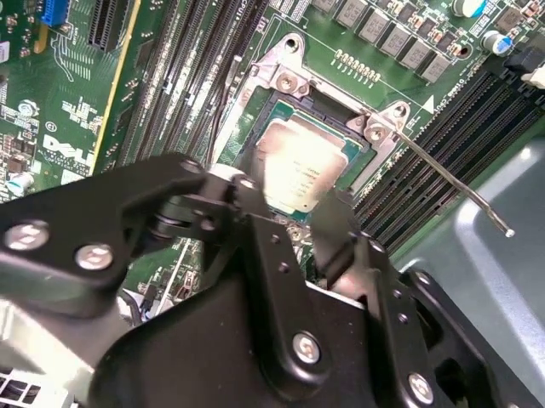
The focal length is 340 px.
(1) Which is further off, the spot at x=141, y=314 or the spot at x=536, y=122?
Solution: the spot at x=141, y=314
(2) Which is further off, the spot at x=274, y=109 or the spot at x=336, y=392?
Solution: the spot at x=274, y=109
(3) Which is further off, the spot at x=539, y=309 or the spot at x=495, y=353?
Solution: the spot at x=539, y=309
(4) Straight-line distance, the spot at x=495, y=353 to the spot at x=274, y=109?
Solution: approx. 4.6 inches
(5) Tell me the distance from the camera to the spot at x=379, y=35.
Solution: approx. 5.0 inches
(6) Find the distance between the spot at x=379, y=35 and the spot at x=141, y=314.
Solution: approx. 8.0 inches
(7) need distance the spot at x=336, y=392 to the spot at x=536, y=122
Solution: approx. 6.0 inches
